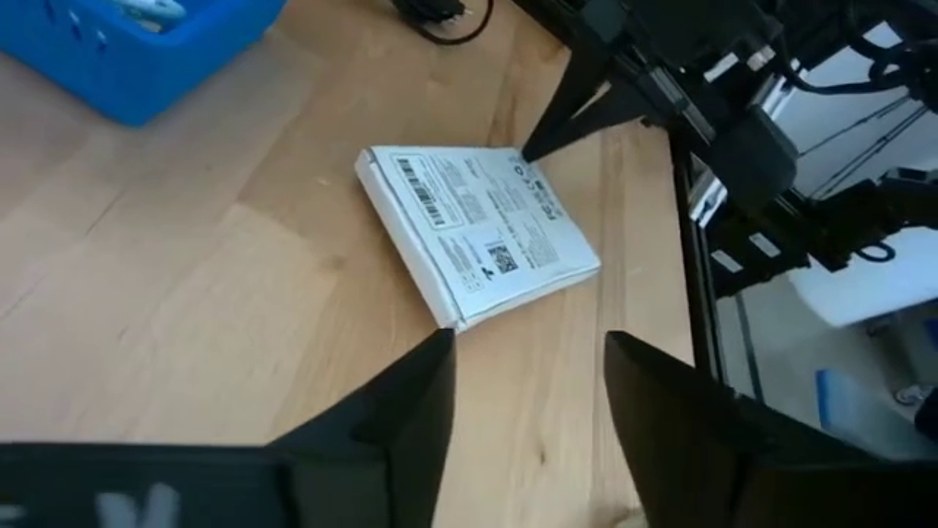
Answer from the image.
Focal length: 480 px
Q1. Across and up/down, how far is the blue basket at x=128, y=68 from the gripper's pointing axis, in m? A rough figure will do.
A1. In the gripper's frame, pointing the fingers straight at the blue basket at x=128, y=68 calls for a shift of 0.11 m to the left and 0.06 m up.

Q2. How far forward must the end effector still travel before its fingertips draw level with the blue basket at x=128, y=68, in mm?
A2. 55 mm or so.

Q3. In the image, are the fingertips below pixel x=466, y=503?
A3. No.

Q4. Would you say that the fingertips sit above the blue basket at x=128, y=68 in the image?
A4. No.

